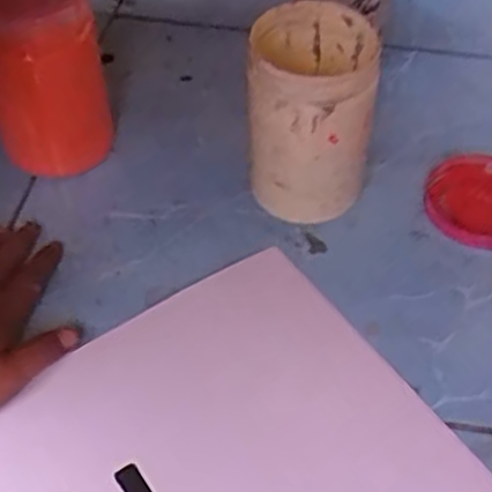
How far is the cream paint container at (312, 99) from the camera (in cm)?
55.8
